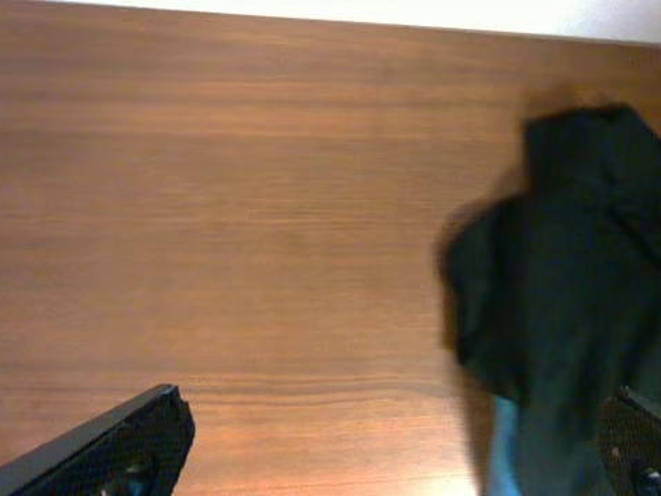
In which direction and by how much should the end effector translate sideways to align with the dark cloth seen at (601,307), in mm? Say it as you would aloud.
right one hundred eighty-seven millimetres
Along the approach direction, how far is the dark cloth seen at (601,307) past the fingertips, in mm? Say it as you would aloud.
two hundred seventy-seven millimetres
